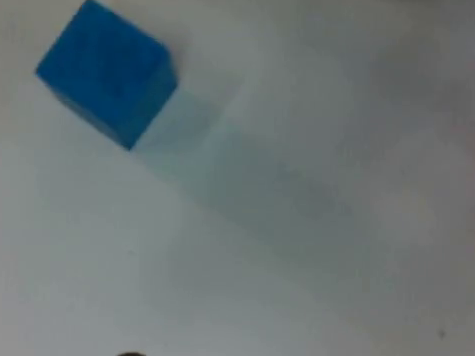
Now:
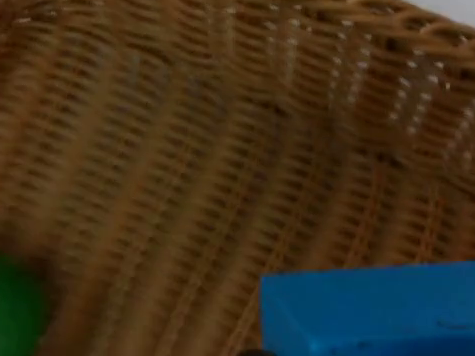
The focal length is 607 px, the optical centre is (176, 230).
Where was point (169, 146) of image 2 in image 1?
out of view
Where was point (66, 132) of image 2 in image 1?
out of view
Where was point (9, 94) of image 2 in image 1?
out of view
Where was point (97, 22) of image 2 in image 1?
out of view
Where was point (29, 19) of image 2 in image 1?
out of view
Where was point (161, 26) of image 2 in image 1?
out of view
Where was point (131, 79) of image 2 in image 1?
out of view
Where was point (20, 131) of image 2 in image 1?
out of view
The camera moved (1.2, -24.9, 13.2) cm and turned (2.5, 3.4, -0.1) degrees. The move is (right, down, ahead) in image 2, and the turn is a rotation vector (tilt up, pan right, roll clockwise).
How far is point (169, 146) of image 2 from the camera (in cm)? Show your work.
Match in image 1: out of view, so can't triangulate
Depth by eye ≈ 23.6 cm
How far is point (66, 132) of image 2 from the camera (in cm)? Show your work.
Match in image 1: out of view, so can't triangulate
Depth by eye ≈ 23.7 cm
